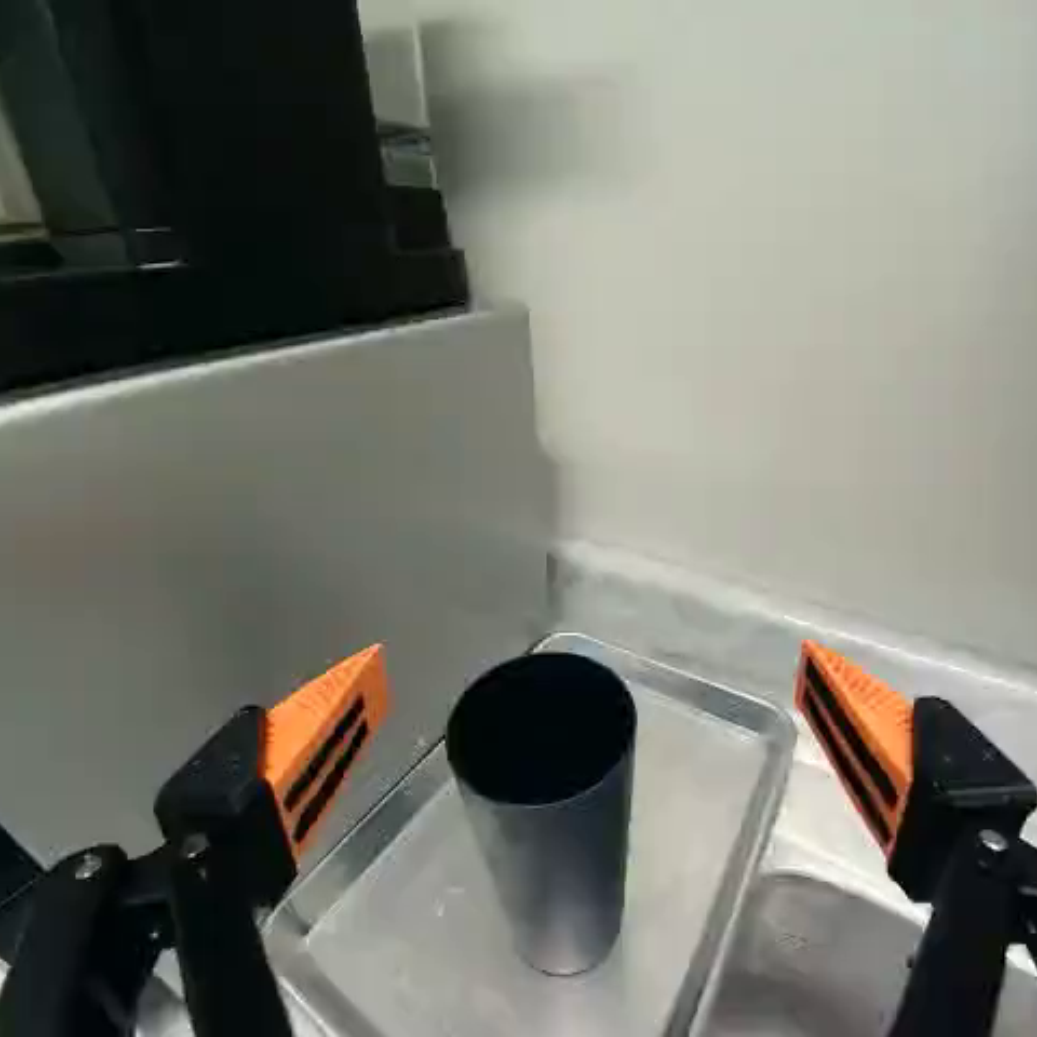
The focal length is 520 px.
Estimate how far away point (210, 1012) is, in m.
0.077
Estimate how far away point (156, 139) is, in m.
0.196
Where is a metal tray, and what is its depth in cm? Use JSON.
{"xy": [387, 940], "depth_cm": 30.5}
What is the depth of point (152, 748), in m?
0.217
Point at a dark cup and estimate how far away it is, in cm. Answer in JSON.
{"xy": [541, 729], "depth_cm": 28.4}
